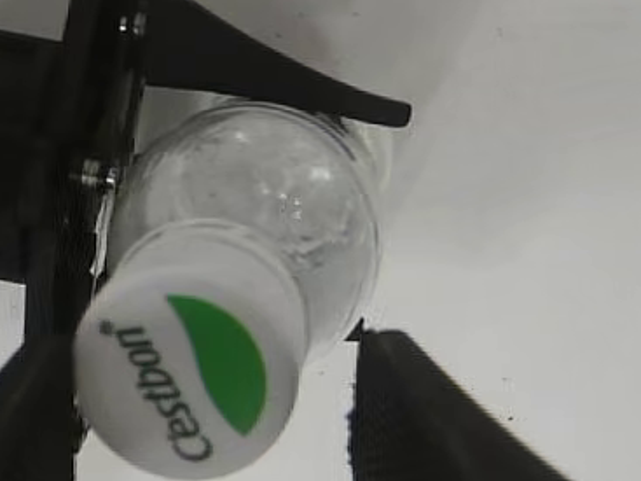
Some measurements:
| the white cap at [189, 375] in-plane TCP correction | 4 mm to the left, 7 mm up. |
